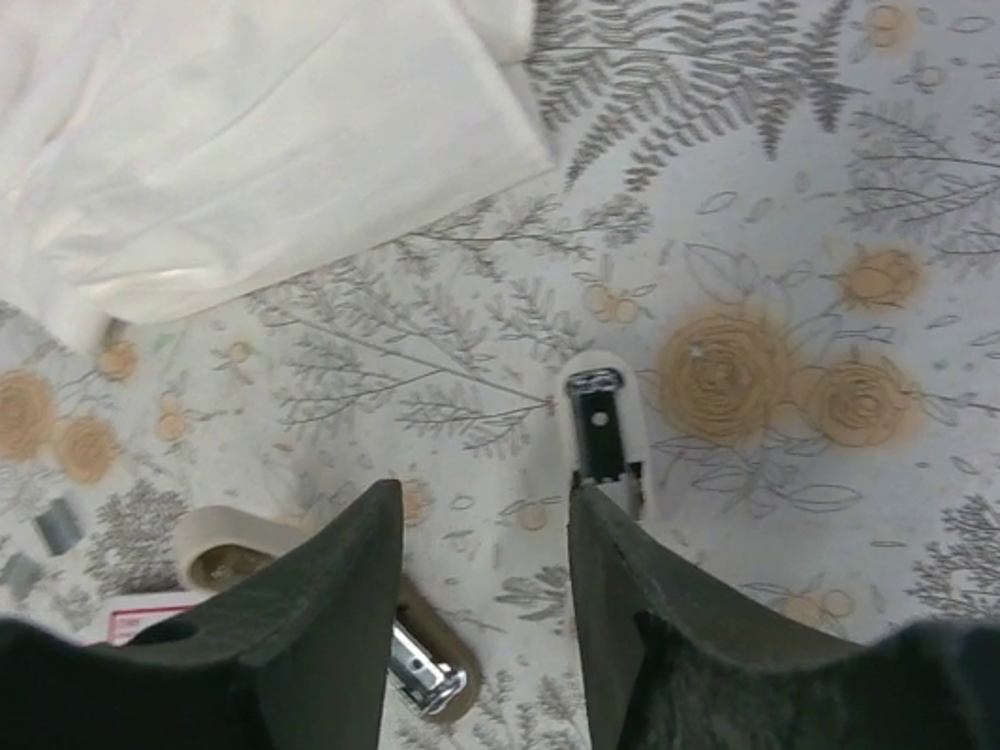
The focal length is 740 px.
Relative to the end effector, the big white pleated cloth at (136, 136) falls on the left.
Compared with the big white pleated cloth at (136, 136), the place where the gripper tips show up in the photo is lower.
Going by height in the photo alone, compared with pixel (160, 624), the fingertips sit higher.
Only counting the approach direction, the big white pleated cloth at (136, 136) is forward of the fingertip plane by 6.4 in.
